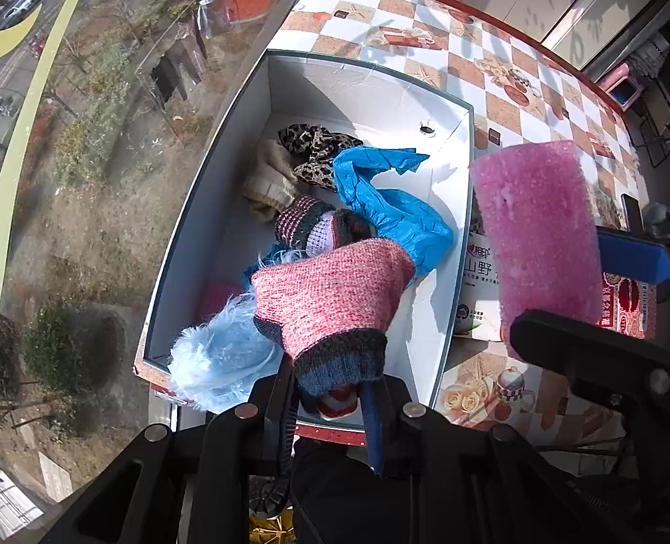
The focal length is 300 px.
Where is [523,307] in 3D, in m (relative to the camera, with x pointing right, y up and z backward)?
(0.056, -0.010, -0.076)

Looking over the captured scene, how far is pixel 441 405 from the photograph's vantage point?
27.9cm

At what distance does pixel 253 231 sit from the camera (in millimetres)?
284

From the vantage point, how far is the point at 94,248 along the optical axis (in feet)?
2.722

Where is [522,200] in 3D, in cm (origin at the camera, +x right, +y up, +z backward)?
(5.1, 2.0, -6.9)

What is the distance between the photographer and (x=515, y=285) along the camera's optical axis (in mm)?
77

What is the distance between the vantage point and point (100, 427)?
0.766 meters

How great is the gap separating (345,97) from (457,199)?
15.6cm

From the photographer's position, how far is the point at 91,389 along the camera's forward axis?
0.783 metres

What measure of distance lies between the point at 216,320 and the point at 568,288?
178mm

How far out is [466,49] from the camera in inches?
14.55

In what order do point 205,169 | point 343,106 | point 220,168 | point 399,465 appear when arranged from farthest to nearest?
1. point 343,106
2. point 220,168
3. point 205,169
4. point 399,465

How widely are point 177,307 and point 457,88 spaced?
0.443m

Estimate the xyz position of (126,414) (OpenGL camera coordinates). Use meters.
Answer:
(-0.744, -0.508, -0.796)

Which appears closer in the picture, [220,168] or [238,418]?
[238,418]

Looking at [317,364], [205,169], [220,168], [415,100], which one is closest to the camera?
[317,364]

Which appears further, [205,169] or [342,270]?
[205,169]

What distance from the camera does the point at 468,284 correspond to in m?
0.237

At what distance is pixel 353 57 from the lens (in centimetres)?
34.0

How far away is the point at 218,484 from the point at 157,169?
110.7 cm

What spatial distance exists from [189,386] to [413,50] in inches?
19.57

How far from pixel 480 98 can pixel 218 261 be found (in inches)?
16.46
